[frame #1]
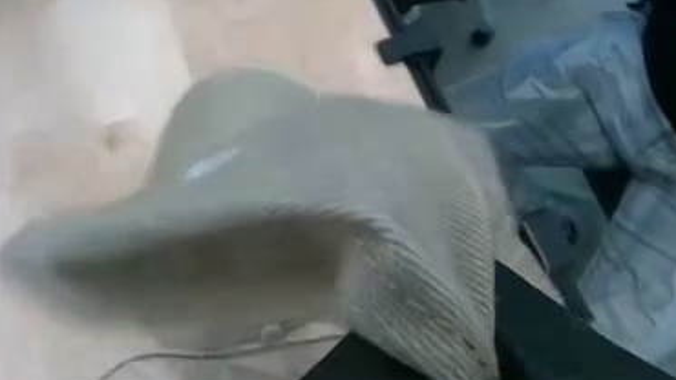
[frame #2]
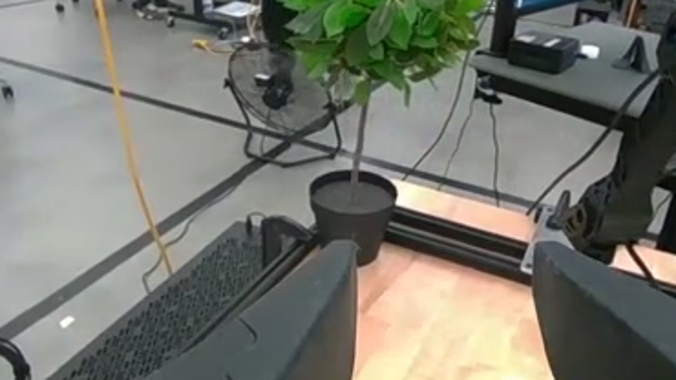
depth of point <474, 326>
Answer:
73.5 cm
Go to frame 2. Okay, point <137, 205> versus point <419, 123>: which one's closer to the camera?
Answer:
Point <137, 205>
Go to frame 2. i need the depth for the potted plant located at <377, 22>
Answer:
58.9 cm
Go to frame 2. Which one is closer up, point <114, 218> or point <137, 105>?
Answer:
Point <114, 218>
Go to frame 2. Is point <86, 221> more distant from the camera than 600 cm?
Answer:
No
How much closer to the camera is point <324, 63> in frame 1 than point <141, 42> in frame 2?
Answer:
405.6 cm
